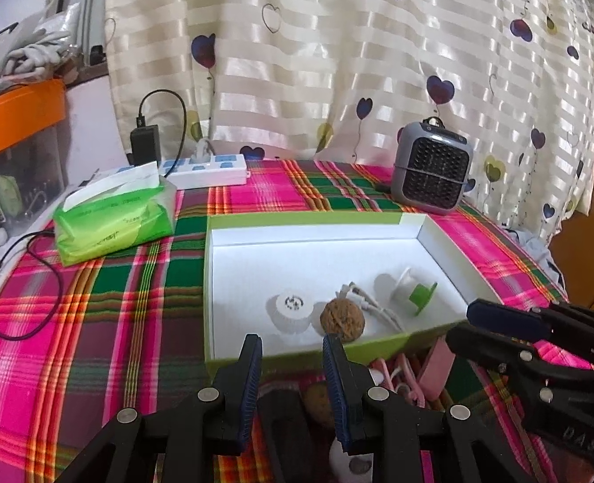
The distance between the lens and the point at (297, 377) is 152 millimetres.
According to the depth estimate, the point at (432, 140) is 333 millimetres from the camera.
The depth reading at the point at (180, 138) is 423 millimetres.
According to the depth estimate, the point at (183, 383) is 145 millimetres from the camera.
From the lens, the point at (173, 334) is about 174 millimetres away.
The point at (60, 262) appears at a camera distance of 212 millimetres.
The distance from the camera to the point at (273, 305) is 206 millimetres.
